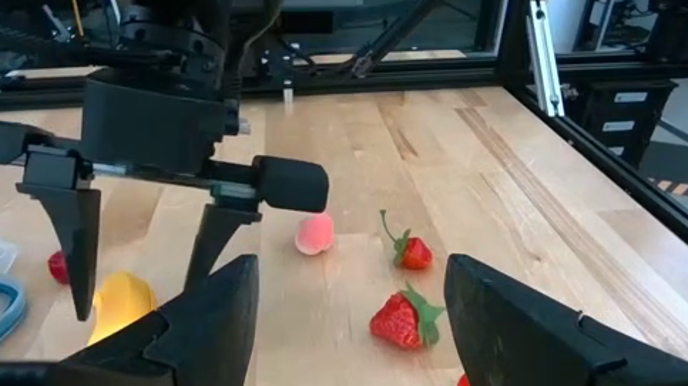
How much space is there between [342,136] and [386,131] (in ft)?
0.171

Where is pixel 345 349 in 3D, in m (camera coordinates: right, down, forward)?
(0.000, 0.094, 0.276)

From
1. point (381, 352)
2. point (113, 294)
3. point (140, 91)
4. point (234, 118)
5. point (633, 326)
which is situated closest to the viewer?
point (140, 91)

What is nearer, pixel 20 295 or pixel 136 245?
pixel 20 295

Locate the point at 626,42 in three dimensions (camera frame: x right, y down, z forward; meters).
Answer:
(1.812, -0.974, 3.086)

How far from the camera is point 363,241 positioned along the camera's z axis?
1.196 ft

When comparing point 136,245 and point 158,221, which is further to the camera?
point 158,221

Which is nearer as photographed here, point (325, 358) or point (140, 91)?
point (140, 91)

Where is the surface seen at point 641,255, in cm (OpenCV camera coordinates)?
(22.2, 4.7, 35.8)

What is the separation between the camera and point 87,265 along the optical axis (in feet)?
0.760

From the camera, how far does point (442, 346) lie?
0.919ft

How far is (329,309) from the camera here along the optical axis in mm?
303

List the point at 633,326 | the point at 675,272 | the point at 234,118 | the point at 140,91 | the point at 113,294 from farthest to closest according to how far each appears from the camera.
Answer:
the point at 675,272 → the point at 633,326 → the point at 113,294 → the point at 234,118 → the point at 140,91

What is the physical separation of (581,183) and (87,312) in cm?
42.0

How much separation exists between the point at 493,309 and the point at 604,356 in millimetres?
22

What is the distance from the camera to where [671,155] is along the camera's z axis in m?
2.191

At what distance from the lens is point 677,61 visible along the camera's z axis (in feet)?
2.209

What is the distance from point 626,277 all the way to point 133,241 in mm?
369

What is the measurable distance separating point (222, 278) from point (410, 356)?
211 millimetres

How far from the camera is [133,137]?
187 mm

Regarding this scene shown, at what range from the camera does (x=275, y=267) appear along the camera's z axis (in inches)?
13.23

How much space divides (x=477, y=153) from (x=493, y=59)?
0.244 metres

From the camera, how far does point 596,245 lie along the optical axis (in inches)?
14.41
